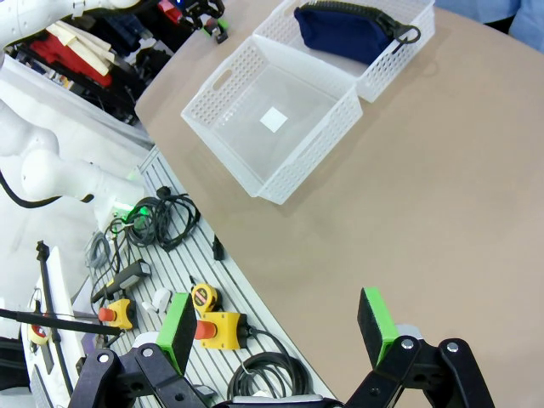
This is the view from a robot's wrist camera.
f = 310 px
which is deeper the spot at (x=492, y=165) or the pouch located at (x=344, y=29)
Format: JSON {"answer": "pouch located at (x=344, y=29)"}
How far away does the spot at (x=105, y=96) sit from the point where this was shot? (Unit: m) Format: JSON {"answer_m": 1.957}
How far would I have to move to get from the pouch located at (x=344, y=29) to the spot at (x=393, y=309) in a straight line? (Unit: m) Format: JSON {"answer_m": 0.431}
